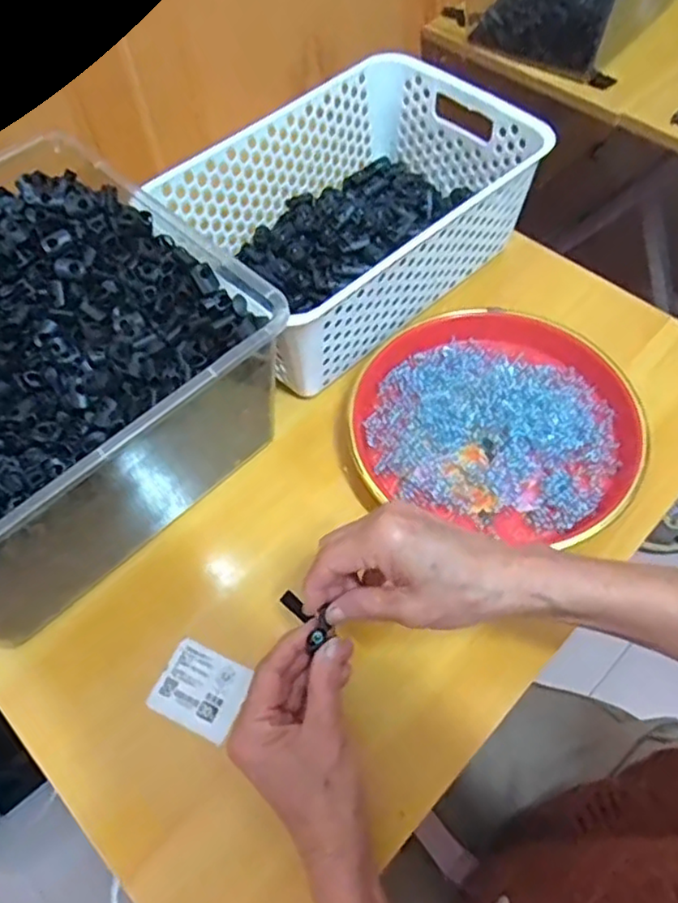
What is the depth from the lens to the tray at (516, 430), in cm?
51.0
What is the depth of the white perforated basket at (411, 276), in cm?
56.9
